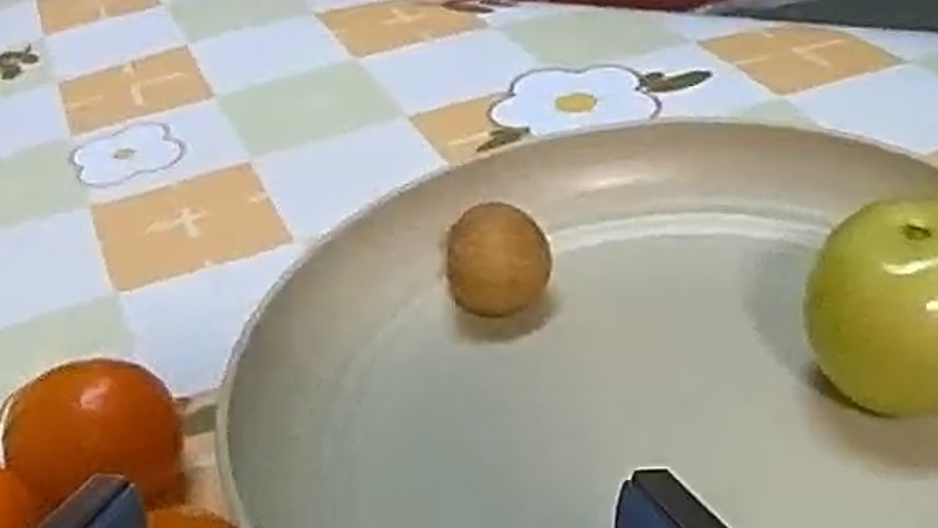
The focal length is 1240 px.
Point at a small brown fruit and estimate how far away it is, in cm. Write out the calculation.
Position in the image: (497, 255)
Opposite edges: (497, 202), (497, 316)
Apparent size = 316 − 202 = 114 px
Real size ≈ 2.8 cm
Distance from the camera = focal length × real size ÷ apparent size = 1240 × 2.8 ÷ 114 = 30.5 cm
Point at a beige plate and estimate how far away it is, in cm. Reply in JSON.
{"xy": [422, 465], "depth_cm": 27.3}
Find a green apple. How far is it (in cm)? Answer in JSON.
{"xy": [910, 293], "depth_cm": 23.7}
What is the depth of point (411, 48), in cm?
47.1
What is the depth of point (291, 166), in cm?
40.8
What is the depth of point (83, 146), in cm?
44.4
